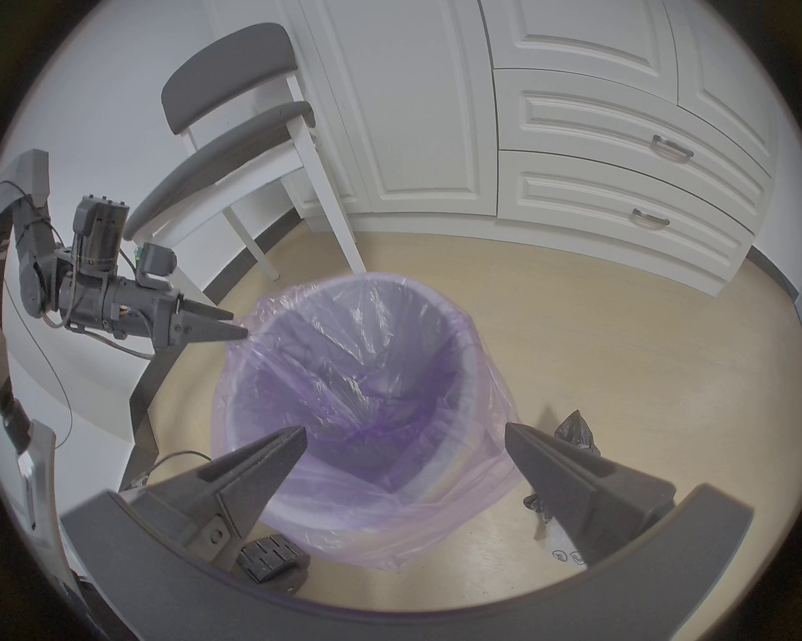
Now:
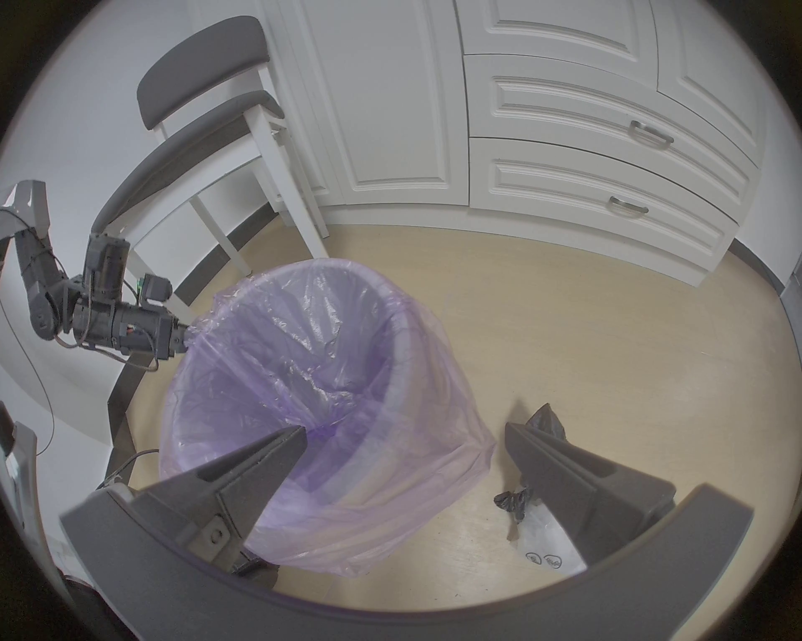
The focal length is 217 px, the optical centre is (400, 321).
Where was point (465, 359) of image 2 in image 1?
[497, 367]
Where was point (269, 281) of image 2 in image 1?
[318, 292]
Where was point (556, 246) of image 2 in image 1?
[581, 256]
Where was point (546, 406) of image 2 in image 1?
[576, 413]
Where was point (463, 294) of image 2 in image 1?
[493, 303]
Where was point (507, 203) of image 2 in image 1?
[534, 214]
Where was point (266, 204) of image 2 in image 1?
[291, 210]
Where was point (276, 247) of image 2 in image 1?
[303, 252]
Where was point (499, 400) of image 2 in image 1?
[529, 407]
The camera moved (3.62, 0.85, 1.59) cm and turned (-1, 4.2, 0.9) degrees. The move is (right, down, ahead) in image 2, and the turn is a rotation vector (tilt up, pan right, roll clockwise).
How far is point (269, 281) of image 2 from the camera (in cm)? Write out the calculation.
In image 1: (318, 292)
Lens distortion: too large to triangulate
Estimated depth ≈ 21.6 cm
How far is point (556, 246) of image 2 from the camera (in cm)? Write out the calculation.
In image 1: (581, 256)
Lens distortion: too large to triangulate
Estimated depth ≈ 50.0 cm
